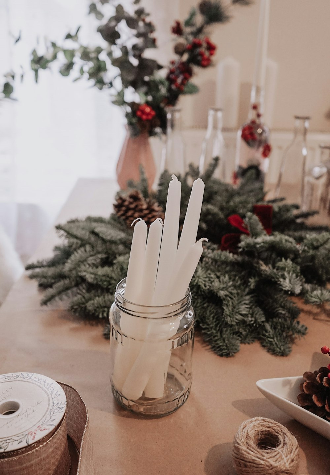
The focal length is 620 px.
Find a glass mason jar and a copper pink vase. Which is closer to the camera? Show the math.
Glass mason jar: at (150, 354), depth ≈ 67.6 cm
Copper pink vase: at (134, 159), depth ≈ 135.6 cm
Compare the depths: 67.6 < 135.6
Answer: glass mason jar
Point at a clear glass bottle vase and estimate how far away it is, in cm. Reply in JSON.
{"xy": [253, 142], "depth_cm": 142.9}
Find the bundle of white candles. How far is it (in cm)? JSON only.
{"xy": [156, 289], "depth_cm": 67.6}
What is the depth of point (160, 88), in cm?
131.7
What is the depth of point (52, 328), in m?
0.88
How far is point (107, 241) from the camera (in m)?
0.96
